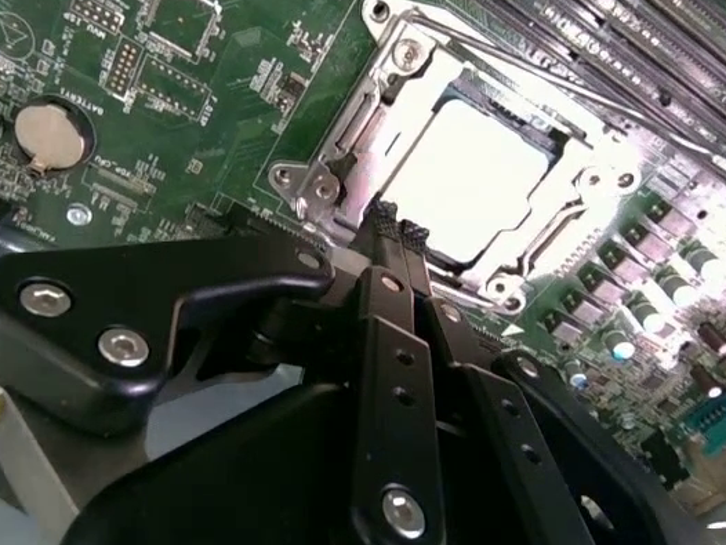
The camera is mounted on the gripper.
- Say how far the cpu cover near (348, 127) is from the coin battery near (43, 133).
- That's roughly 9.0cm.
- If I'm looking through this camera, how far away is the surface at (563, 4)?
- Approximately 14.8cm.
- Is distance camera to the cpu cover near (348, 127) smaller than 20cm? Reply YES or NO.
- YES
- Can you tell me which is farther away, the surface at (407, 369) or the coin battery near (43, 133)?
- The farther one is the coin battery near (43, 133).
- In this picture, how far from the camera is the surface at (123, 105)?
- I'd say 16.1cm.
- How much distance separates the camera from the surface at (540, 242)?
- Estimated at 18.3cm.
